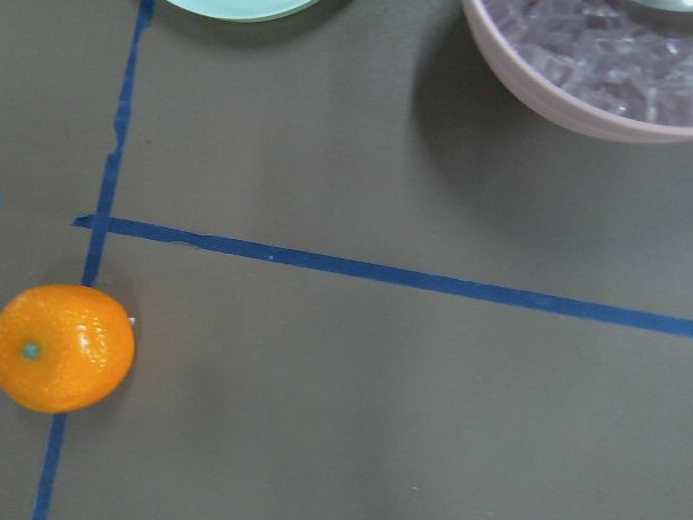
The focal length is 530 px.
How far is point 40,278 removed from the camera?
34.4cm

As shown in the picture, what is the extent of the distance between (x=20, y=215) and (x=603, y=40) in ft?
1.204

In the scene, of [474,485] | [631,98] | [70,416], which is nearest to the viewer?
[631,98]

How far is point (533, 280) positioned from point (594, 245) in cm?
4.2

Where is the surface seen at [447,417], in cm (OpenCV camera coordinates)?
(6.1, 9.5, 31.9)

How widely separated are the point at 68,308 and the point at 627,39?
33.1cm

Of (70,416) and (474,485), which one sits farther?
(70,416)

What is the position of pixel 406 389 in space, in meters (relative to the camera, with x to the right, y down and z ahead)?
(0.037, 0.079, 0.322)

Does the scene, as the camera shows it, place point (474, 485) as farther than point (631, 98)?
Yes

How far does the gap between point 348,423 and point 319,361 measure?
0.041 metres

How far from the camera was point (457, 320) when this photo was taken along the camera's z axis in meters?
0.322

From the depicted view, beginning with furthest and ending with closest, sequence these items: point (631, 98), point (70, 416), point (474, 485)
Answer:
1. point (70, 416)
2. point (474, 485)
3. point (631, 98)

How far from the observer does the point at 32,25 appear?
356mm

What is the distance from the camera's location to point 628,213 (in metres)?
0.318

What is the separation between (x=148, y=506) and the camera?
329mm

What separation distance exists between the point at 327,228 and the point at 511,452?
0.175 meters

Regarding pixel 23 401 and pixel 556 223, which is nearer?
pixel 23 401

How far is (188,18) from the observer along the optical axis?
34.7 cm

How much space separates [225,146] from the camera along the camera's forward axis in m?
0.340

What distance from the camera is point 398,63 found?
1.099 feet

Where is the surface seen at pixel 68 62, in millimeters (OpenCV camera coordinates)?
(-186, -132, 352)

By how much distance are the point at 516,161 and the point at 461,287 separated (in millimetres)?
85

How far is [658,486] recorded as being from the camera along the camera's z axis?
0.308 meters
